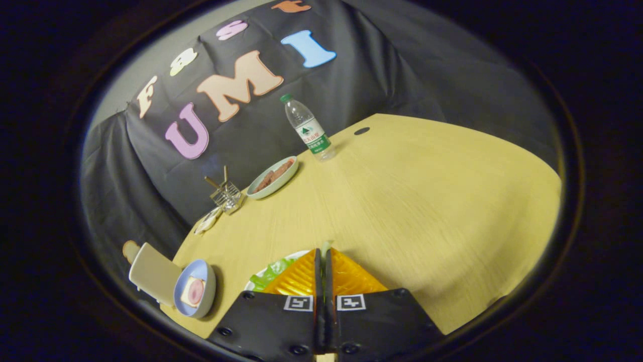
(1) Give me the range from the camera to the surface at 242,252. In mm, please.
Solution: 284 millimeters.
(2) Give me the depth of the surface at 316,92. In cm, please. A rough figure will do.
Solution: 63 centimeters.
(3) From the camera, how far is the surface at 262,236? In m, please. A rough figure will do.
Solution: 0.30 meters.
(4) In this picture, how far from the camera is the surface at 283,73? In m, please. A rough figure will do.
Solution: 0.57 meters.
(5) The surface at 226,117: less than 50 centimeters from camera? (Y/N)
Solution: N.
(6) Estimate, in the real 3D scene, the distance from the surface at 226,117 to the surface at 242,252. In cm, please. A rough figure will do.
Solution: 73 centimeters.
